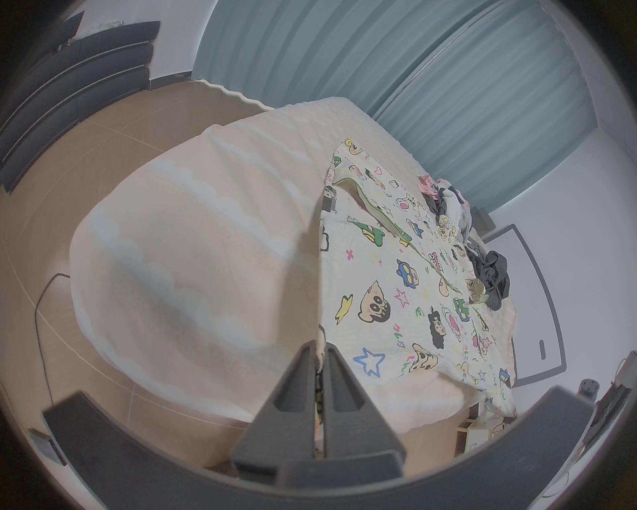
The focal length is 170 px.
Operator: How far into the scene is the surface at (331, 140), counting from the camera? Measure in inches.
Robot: approx. 13.2 in
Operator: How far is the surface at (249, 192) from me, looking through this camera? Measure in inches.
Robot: approx. 6.0 in
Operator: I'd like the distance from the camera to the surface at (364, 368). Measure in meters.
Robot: approx. 0.108 m
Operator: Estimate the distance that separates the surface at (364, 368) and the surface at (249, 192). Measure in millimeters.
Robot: approx. 178 mm
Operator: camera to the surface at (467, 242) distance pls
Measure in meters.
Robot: approx. 0.679 m
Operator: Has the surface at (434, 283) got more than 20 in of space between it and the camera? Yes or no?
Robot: no
